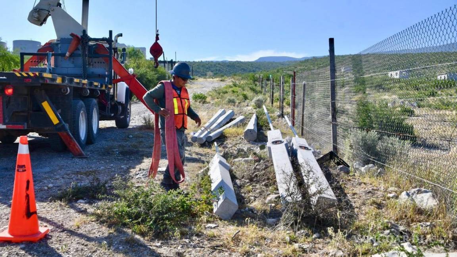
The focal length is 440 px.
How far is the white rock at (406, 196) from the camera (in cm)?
477.7
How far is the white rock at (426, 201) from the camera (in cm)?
452.7
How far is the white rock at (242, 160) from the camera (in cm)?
705.1
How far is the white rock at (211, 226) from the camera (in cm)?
442.6
